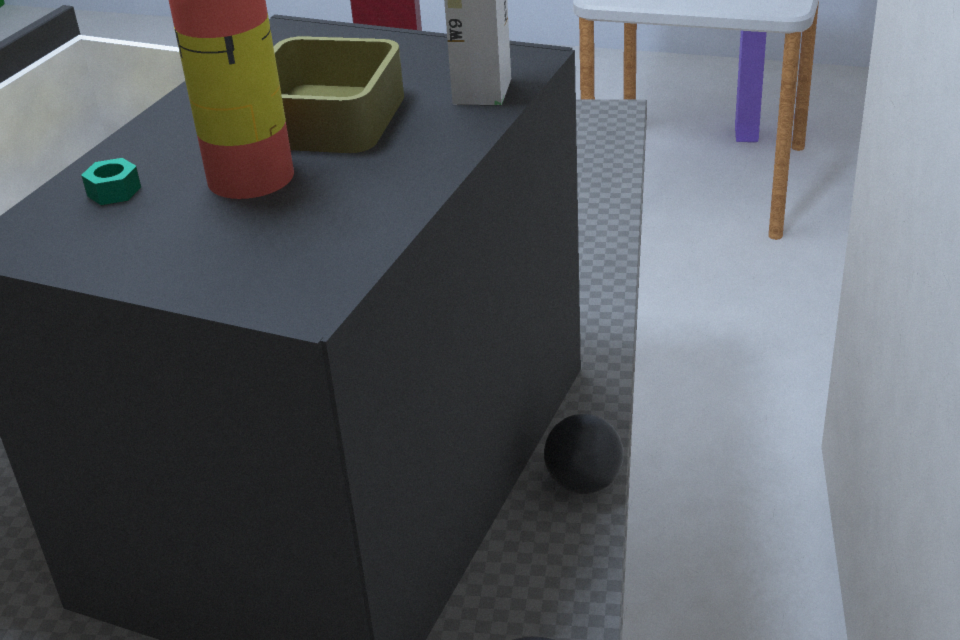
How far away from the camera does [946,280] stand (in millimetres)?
1155

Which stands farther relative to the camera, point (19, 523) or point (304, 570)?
point (19, 523)

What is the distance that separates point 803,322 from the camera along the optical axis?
89.17 inches

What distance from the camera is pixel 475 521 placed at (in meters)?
1.00

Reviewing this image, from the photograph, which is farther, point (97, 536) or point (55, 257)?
point (97, 536)

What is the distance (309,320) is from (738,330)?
1627mm

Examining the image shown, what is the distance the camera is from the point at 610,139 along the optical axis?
158.7cm

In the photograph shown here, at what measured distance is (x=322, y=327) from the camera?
28.49 inches

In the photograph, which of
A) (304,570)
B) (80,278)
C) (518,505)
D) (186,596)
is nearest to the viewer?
(80,278)

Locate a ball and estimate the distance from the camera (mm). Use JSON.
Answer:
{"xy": [583, 453], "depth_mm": 1026}

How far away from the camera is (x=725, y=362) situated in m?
2.18

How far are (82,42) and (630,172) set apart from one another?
2.119ft

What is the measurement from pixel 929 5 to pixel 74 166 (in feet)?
2.77

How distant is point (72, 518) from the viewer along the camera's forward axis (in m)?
0.92

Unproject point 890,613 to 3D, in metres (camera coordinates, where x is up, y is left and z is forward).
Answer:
(-0.322, -0.450, 1.384)

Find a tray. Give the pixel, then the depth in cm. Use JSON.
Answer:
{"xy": [338, 78], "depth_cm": 97.9}

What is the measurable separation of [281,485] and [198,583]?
5.97 inches

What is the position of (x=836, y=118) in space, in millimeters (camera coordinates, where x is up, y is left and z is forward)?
(463, -818, 2899)

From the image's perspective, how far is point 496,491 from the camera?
3.411 feet
